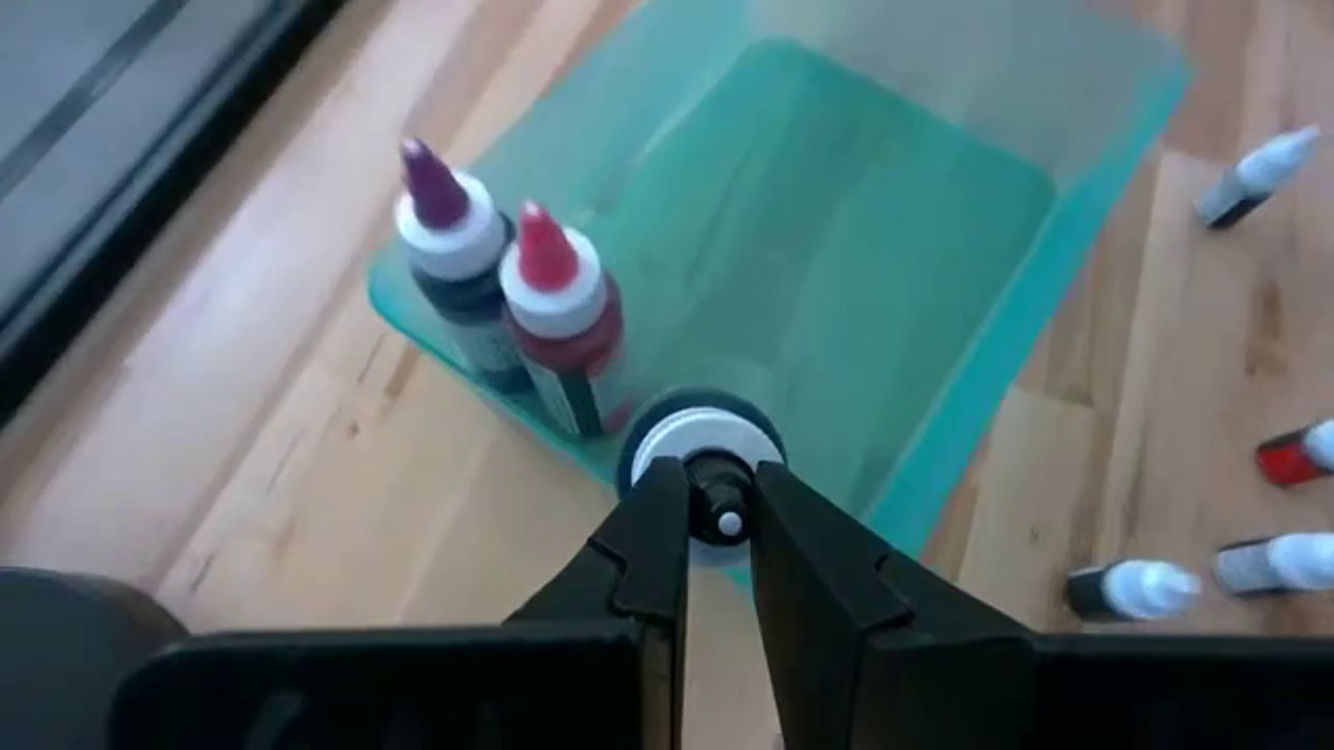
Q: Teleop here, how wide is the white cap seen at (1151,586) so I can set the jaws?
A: About 0.017 metres across.
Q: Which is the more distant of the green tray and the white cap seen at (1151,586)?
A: The green tray is farther.
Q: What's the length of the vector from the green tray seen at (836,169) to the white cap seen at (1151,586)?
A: Roughly 0.207 metres.
